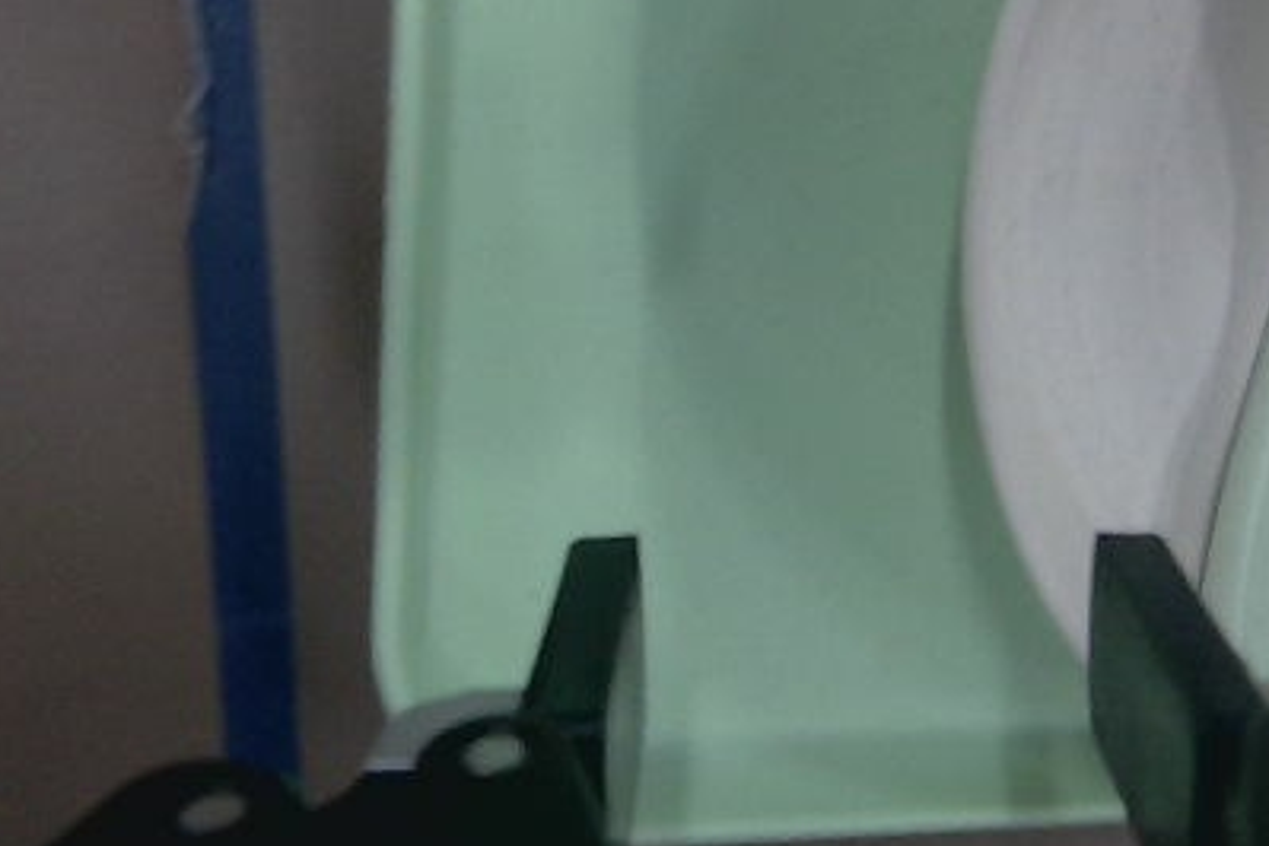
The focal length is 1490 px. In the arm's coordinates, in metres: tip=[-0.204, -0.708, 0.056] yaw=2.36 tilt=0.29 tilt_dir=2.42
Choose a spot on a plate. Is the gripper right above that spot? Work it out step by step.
Plate: pixel (1117, 151)
Where the gripper would land: (752, 489)
Gap right in the image ≈ 0.048 m
Gap up in the image ≈ 0.046 m
Image right, in the arm's axes = (cos(yaw), sin(yaw)) = (cos(2.36), sin(2.36)) = (-0.710, 0.704)
Image up, in the arm's axes = (-sin(yaw), cos(yaw)) = (-0.704, -0.710)
Move = gap right × image right + gap up × image up = 0.048 × (-0.710, 0.704) + 0.046 × (-0.704, -0.710) = (-0.066, 0.001) m
New position = tip + move = (-0.204, -0.708) + (-0.066, 0.001) = (-0.270, -0.707) m
Distance to move = √((-0.066)² + 0.001²) = 0.066 m
Lined up (within 0.02 m)? 0.066 ≥ 0.02, so no
